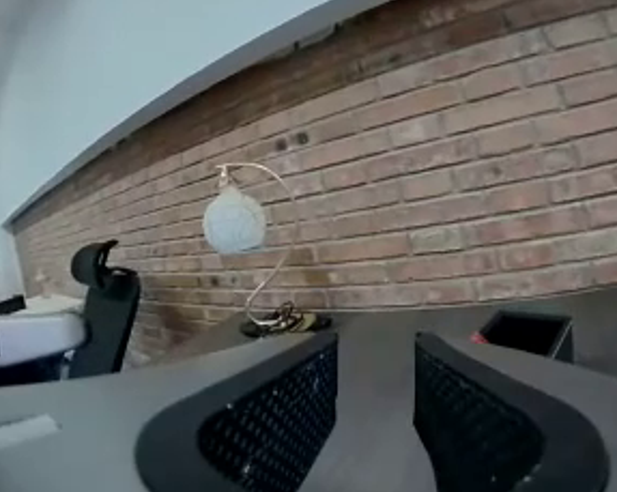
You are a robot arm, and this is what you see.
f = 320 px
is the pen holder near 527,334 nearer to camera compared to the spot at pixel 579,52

Yes

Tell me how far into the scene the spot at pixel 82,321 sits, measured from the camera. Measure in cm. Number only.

122

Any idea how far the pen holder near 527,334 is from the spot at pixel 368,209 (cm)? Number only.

47

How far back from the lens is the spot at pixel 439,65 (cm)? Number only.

54

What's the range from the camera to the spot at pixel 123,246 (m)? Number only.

1.46

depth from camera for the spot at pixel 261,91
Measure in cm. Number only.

81

